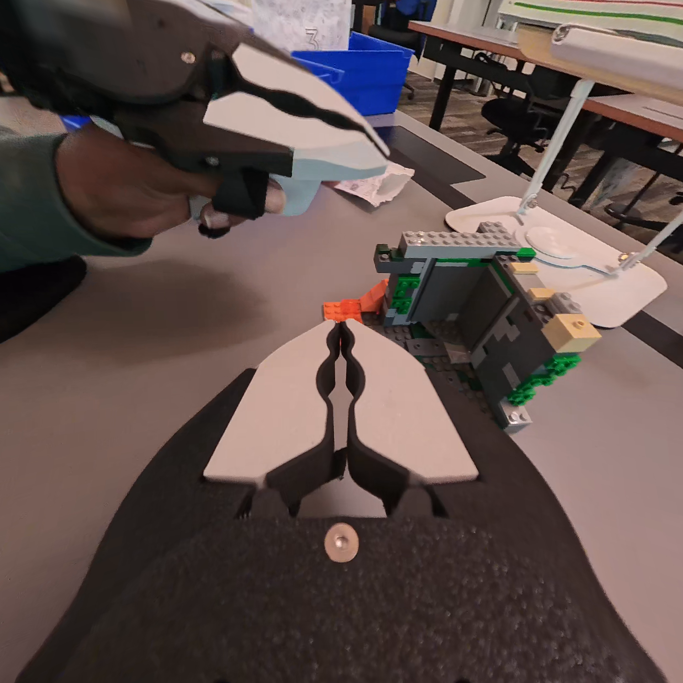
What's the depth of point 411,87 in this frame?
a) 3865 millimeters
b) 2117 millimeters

a)

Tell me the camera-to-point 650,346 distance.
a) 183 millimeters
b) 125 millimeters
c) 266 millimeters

c)

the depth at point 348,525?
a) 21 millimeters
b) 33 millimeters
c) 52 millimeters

c)

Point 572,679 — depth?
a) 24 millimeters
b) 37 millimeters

b)

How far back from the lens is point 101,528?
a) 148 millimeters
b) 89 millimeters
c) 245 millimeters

a)

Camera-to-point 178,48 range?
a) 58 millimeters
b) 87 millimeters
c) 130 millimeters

c)

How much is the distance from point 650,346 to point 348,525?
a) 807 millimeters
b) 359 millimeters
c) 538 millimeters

b)

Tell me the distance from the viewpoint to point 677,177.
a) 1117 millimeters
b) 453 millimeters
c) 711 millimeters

a)

